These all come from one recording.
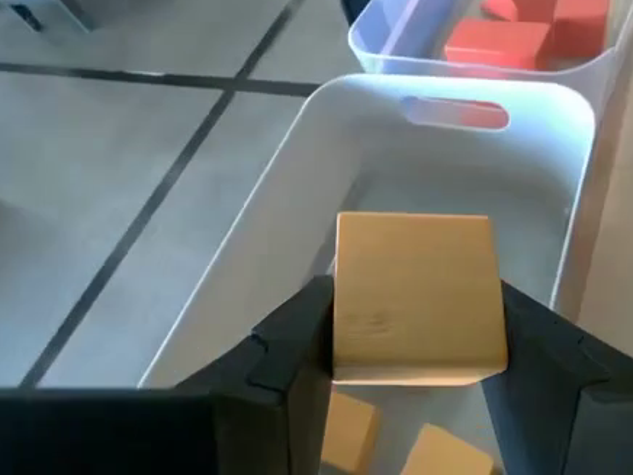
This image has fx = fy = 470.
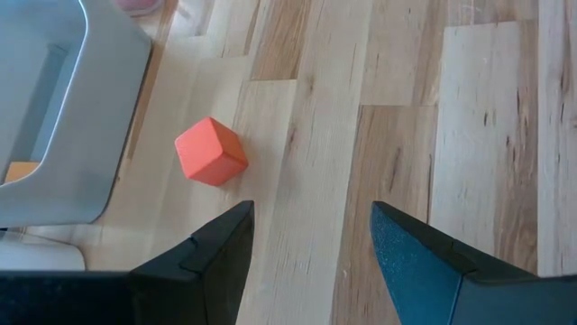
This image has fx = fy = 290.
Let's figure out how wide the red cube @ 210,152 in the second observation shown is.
I'd say 1.7 inches.
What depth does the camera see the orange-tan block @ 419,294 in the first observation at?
3.5 inches or so.
